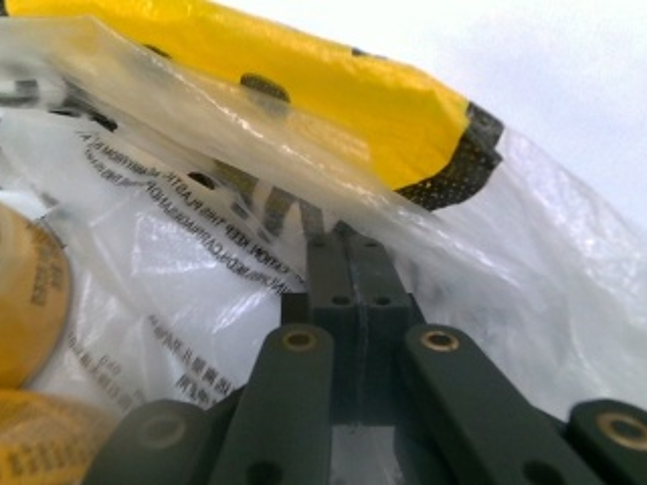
Distance, point (x=617, y=160) to the yellow pouch @ (x=280, y=69) (mm)? Not visible? Then just say "not visible".
=> 94
Checking: how far is point (x=478, y=128) from my camera right now (mm)?
=> 98
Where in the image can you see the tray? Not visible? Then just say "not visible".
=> not visible
nearer the camera? point (x=423, y=411) or point (x=639, y=170)
=> point (x=423, y=411)
